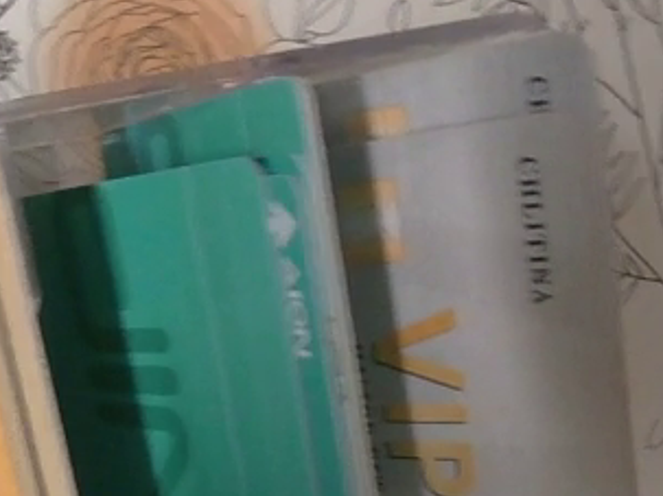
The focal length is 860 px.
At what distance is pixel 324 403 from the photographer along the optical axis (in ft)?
0.33

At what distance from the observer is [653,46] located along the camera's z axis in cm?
18.4

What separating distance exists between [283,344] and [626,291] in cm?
10.9

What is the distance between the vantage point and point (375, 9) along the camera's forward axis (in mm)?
166

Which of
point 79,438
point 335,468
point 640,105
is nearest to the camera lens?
point 335,468

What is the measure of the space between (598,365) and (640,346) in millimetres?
90

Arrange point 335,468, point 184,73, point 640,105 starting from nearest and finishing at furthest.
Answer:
point 335,468 < point 184,73 < point 640,105

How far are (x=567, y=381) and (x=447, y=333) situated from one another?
0.052 ft

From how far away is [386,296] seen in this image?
0.11 metres

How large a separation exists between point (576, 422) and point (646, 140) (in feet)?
0.32

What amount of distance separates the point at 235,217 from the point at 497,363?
0.04 m

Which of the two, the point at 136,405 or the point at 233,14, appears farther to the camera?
the point at 233,14

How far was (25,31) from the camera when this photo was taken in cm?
14.9

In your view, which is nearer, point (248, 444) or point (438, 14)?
point (248, 444)

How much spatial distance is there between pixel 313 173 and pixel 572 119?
0.03 meters

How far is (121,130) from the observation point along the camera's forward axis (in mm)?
118

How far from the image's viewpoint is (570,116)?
0.10 meters

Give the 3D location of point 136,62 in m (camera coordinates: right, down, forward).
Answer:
(-0.035, -0.033, 0.154)

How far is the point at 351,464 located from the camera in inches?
3.92

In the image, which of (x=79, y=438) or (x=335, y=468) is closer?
(x=335, y=468)

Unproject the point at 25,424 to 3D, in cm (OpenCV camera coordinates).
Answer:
(-3.9, 2.2, 10.5)

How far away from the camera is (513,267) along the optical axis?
10.6cm

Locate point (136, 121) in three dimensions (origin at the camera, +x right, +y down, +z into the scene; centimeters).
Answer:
(-2.6, -1.7, 11.6)
